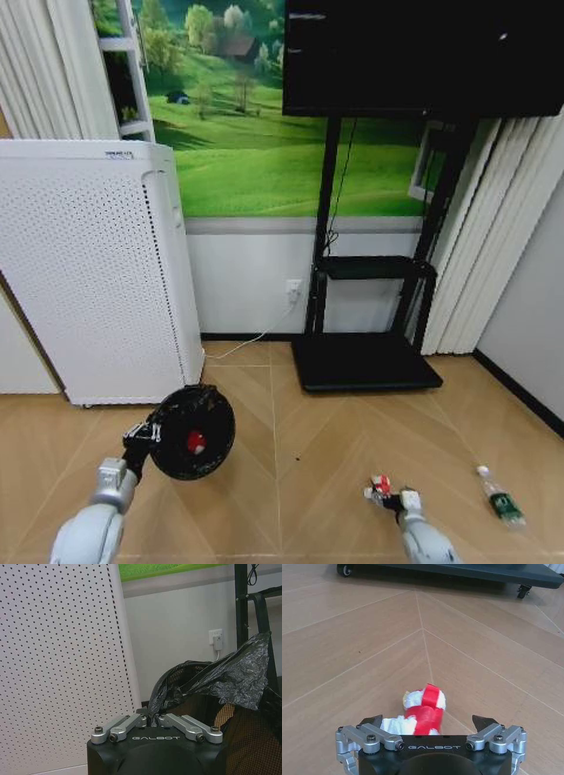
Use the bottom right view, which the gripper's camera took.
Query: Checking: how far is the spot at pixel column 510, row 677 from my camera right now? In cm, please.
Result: around 36.2 cm
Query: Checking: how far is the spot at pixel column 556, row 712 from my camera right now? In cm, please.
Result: around 32.4 cm
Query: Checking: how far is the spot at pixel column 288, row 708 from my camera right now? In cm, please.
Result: around 23.6 cm
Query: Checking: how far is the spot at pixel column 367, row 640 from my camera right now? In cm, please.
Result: around 35.6 cm
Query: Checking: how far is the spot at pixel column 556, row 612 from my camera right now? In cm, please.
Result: around 63.2 cm
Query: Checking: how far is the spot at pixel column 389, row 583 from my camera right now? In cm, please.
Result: around 54.3 cm
